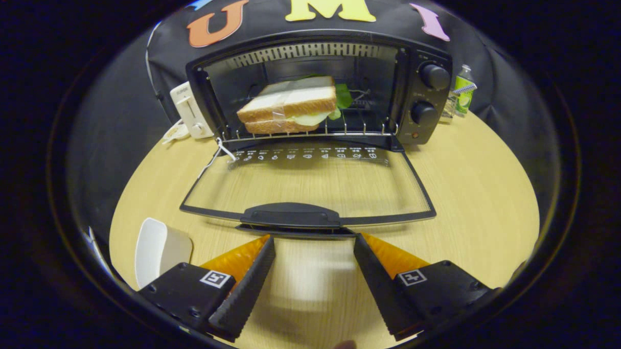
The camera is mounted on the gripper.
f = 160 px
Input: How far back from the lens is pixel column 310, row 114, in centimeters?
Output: 15.9 centimeters.
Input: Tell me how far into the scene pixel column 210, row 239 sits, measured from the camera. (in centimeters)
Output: 14.0 centimeters.
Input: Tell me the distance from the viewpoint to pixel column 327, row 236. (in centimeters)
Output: 13.6 centimeters.
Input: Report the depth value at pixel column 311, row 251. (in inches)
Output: 5.2 inches.
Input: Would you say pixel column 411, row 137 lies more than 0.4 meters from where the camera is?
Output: No.
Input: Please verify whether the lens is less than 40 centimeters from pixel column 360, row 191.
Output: Yes.
